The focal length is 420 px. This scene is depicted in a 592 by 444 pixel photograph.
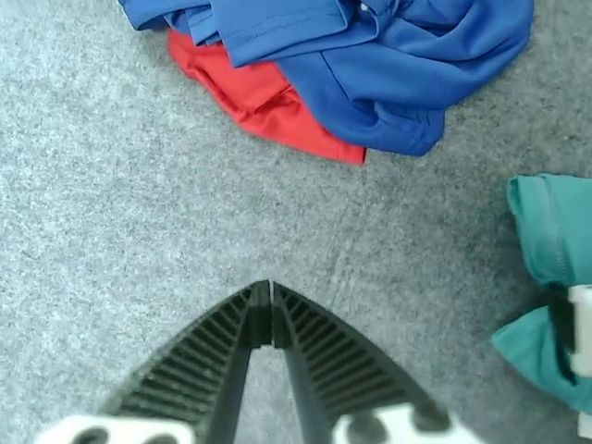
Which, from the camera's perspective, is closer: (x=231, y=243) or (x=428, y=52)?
(x=428, y=52)

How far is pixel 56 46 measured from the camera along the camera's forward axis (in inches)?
12.17

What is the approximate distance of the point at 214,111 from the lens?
294 millimetres

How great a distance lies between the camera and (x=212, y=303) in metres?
0.283

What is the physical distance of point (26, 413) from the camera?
0.953 ft

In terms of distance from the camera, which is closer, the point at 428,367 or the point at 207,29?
the point at 207,29

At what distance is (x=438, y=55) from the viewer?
23.8 centimetres

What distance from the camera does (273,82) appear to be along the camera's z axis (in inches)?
10.23

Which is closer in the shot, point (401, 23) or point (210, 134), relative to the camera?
point (401, 23)

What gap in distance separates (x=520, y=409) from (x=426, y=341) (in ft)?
0.224

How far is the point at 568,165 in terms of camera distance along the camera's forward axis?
0.268m

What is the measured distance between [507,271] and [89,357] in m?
0.283

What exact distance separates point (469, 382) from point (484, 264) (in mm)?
75

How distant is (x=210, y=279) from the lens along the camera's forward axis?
284 millimetres

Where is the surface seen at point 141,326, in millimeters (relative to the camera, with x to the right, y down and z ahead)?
(-104, 71, 286)

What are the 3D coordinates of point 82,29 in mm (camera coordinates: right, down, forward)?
(-155, -143, 308)

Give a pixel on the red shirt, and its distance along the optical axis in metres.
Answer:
(269, 103), 0.274 metres

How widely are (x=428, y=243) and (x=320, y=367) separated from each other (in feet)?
0.644
